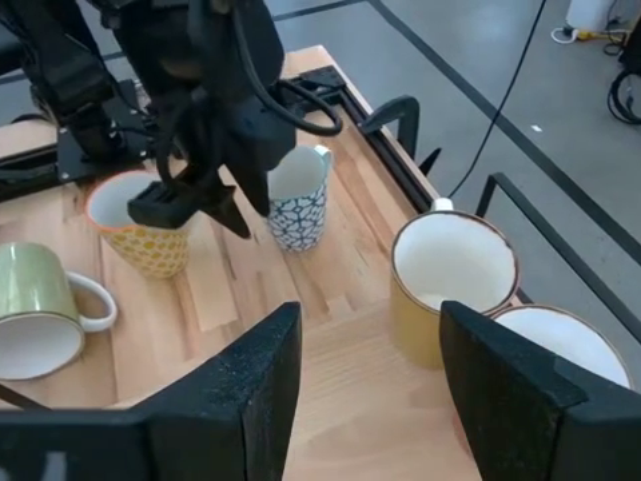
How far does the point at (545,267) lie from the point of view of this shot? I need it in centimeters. 149.3 centimeters
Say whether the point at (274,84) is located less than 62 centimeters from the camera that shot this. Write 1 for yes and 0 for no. 1
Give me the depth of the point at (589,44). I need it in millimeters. 2383 millimeters
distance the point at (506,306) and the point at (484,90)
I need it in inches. 85.2 inches
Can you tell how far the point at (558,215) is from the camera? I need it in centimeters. 165.0 centimeters
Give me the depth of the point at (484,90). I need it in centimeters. 217.9 centimeters
